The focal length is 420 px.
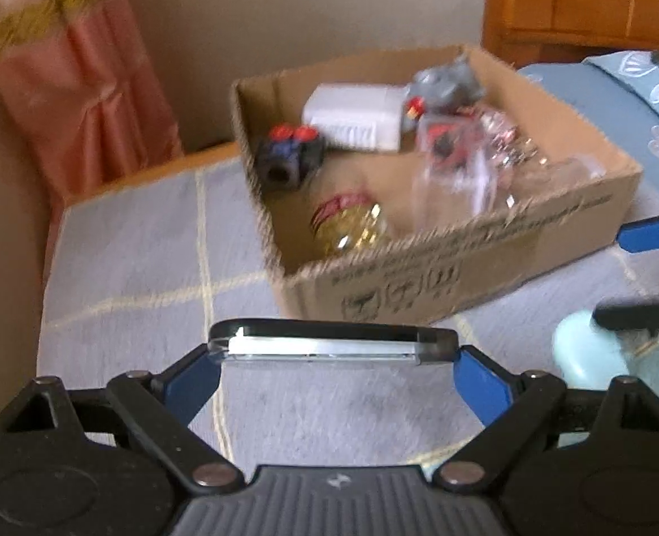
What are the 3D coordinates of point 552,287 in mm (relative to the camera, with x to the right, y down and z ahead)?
(151, 15, 257)

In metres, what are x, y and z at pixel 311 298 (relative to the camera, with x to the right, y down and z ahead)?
(-0.008, 0.014, 0.196)

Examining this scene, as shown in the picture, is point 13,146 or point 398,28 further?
point 398,28

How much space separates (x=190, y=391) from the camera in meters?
0.115

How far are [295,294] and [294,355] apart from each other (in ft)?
0.234

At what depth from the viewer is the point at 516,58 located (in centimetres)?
70.8

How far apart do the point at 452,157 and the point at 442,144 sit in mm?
10

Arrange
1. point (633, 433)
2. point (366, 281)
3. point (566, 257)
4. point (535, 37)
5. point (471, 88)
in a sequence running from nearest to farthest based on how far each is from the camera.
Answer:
point (633, 433)
point (366, 281)
point (566, 257)
point (471, 88)
point (535, 37)

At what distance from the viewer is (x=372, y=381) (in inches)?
9.02

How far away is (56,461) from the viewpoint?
0.182 ft

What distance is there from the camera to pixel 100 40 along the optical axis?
44.7 centimetres

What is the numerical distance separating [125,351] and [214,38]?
725mm

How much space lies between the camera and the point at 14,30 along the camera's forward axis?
1.161 feet

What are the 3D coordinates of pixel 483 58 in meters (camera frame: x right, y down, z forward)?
(0.151, -0.205, 0.357)

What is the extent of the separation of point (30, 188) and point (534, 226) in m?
0.686

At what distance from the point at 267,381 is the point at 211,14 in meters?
0.762

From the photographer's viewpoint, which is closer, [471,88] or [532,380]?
[532,380]

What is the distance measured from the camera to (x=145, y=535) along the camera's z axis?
0.147 feet

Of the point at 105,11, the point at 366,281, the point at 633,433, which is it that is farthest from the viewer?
the point at 105,11

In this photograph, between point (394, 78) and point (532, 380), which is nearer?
point (532, 380)

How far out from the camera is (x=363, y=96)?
0.339 m

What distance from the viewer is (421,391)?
0.223 m
